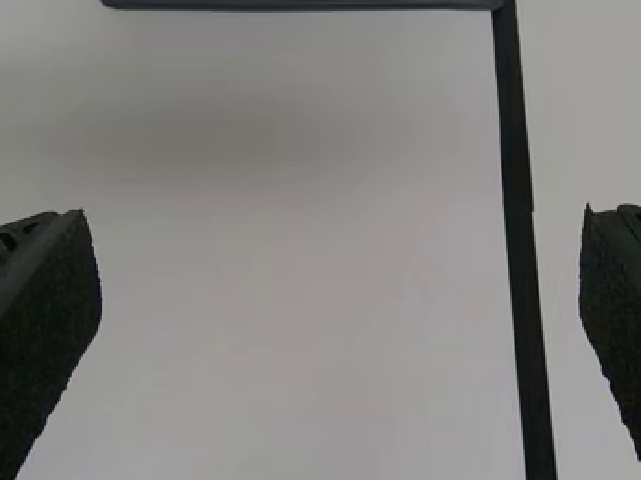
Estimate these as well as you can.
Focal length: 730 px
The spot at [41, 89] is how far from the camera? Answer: 50.9 centimeters
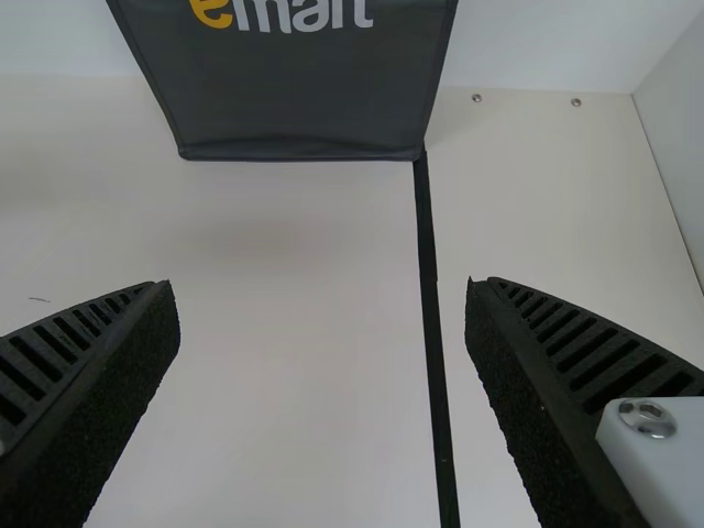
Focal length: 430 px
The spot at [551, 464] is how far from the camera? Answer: 7.0 centimeters
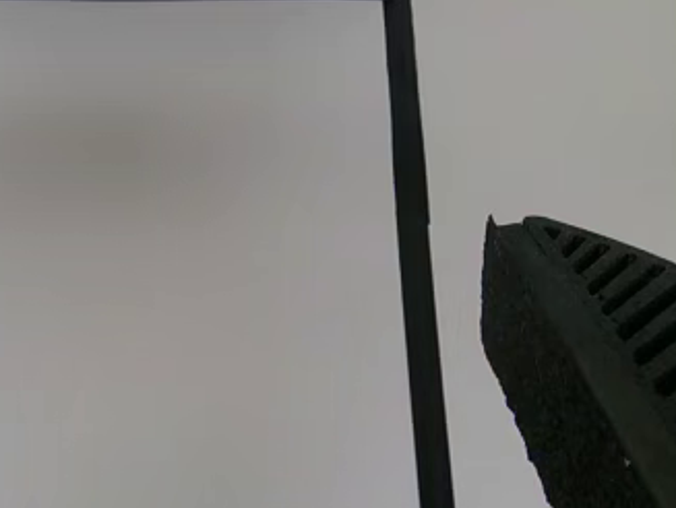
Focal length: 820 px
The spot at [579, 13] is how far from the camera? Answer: 54.5 centimeters
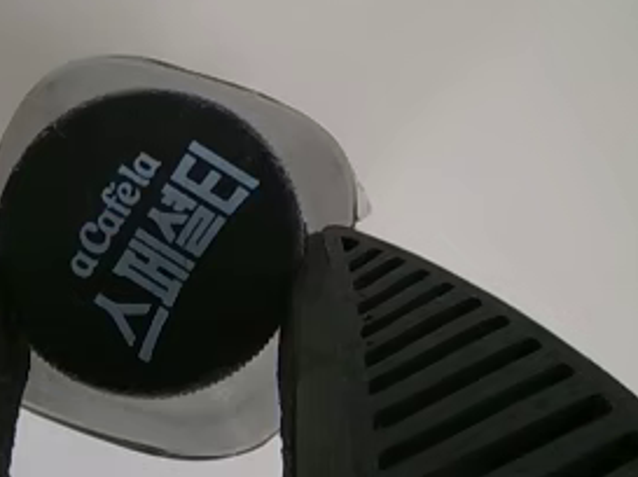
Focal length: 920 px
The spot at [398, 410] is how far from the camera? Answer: 8.7 centimeters
